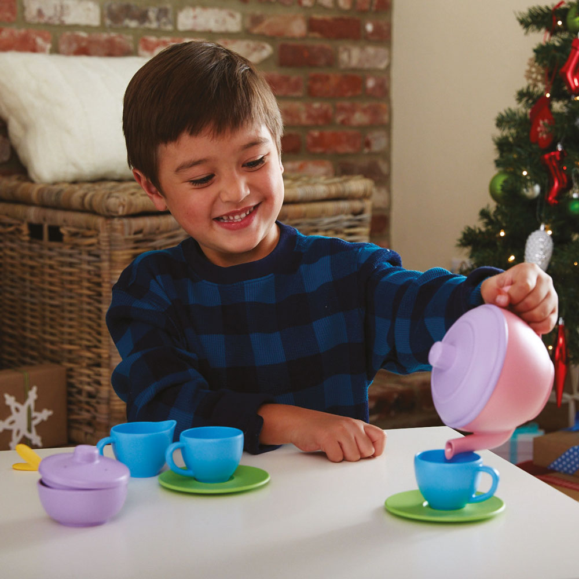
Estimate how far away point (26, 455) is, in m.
1.611
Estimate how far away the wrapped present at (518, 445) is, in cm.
298.1
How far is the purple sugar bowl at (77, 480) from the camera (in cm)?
145.6
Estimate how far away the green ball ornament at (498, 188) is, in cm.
284.2
